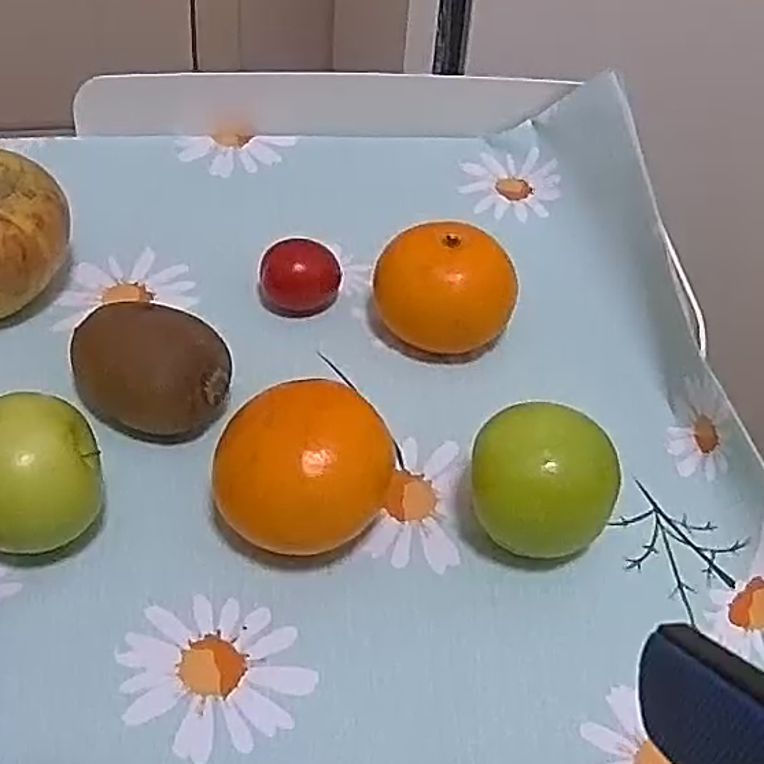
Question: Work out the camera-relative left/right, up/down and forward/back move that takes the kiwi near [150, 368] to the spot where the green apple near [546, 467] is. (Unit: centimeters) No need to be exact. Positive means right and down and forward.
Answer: 13, 3, -4

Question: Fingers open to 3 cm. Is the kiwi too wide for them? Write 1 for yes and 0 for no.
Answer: 1

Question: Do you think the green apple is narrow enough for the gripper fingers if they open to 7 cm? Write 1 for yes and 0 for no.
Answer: 1

